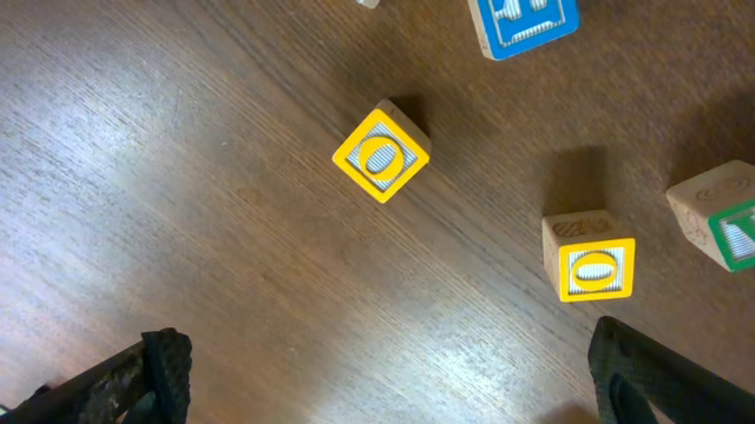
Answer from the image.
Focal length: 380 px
Prompt: How long is a straight line from the fingertips to the yellow-faced cube near column 381, row 154, in cm?
Response: About 8.6 centimeters.

